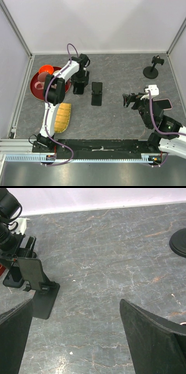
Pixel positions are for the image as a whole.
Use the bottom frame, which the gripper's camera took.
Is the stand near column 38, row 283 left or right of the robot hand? Confirmed: left.
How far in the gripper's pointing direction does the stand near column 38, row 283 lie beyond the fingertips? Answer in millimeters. That'd be 169 mm.
